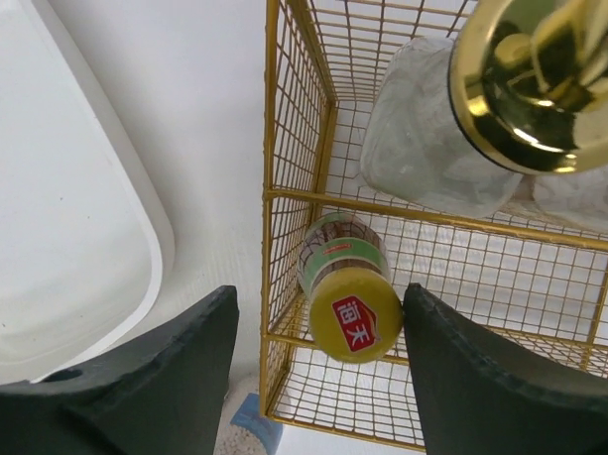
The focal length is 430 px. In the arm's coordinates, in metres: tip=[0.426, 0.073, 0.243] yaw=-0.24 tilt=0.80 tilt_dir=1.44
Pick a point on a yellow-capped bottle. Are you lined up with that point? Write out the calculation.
Yellow-capped bottle: pixel (359, 273)
Where the gripper would land, going straight down: (320, 292)
Offset right in the image ≈ 0.014 m
Offset up in the image ≈ 0.009 m
Image right, in the arm's axes = (cos(yaw), sin(yaw)) = (cos(-0.24), sin(-0.24)) = (0.971, -0.238)
Image up, in the arm's axes = (-sin(yaw), cos(yaw)) = (0.238, 0.971)
Move = offset right × image right + offset up × image up = 0.014 × (0.971, -0.238) + 0.009 × (0.238, 0.971) = (0.016, 0.005) m
Goal = tip + move = (0.426, 0.073) + (0.016, 0.005) = (0.442, 0.078) m
Length of the move = √(0.016² + 0.005²) = 0.017 m
Lined up (within 0.02 m)? 0.017 < 0.02, so yes
